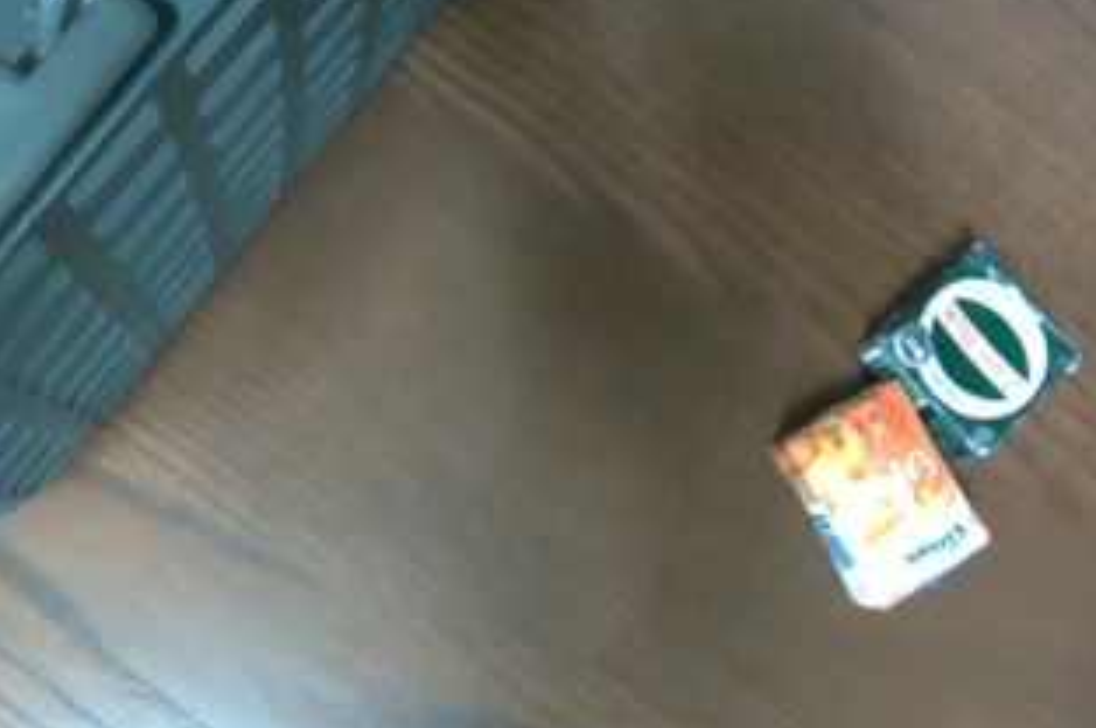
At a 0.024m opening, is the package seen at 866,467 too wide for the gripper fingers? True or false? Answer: True
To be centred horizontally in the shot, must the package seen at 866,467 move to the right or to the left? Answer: Left
